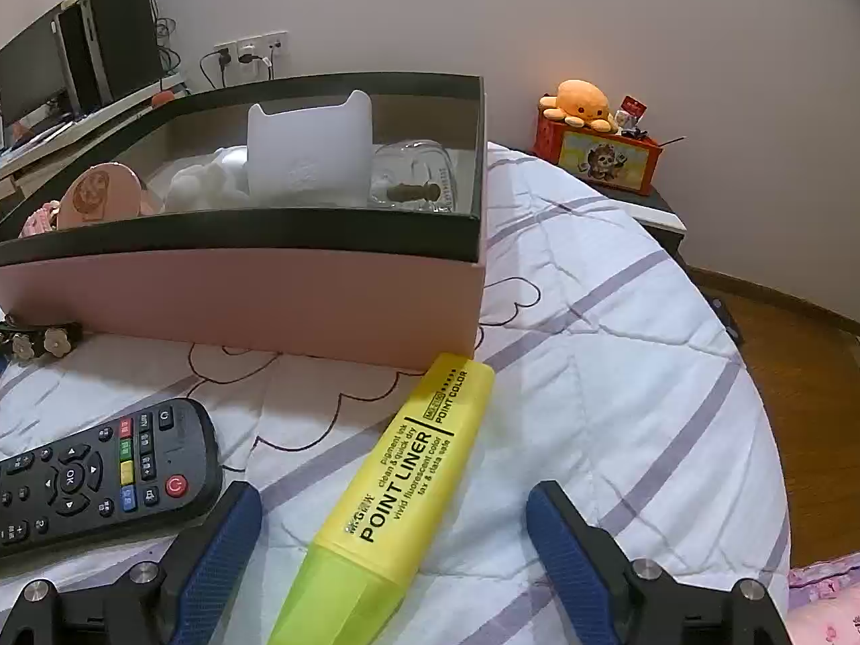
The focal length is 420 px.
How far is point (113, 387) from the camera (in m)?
0.142
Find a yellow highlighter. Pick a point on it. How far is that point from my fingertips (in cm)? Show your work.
Where the fingertips would meet: pixel (394, 496), depth ≈ 12.9 cm
Yellow highlighter: pixel (356, 574), depth ≈ 8.6 cm
Ahead = object depth - fingertip depth = 8.6 - 12.9 = -4.3 cm
Right of the fingertips ≈ -0.9 cm
Down from the fingertips ≈ 0.7 cm
Straight-line distance = sqrt(ahead^2 + right^2 + down^2) = sqrt((-4.3)^2 + (-0.9)^2 + 0.7^2) = 4.4 cm
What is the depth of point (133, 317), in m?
0.148
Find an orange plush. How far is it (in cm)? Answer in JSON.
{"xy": [579, 105], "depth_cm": 77.8}
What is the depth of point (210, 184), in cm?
14.4
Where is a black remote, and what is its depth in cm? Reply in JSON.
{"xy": [139, 471], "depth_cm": 11.0}
